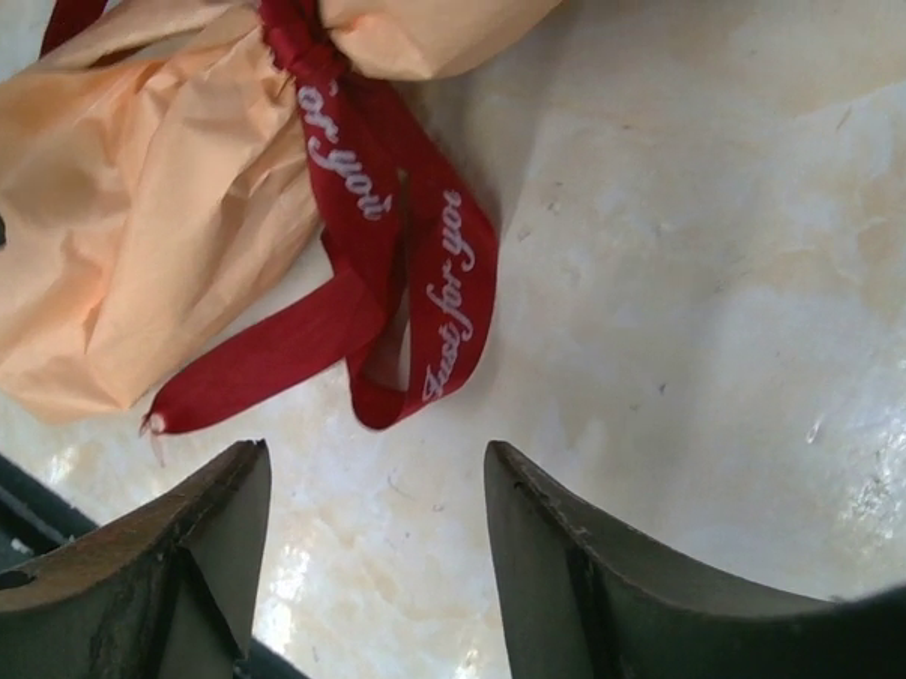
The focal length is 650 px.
If you faced the camera, which of your ears, left or right, would be nearer to the knot at pixel 311,60? Answer: right
If a hand at the photo's centre reaches for the knot at pixel 311,60, does it go left or right? Answer: left
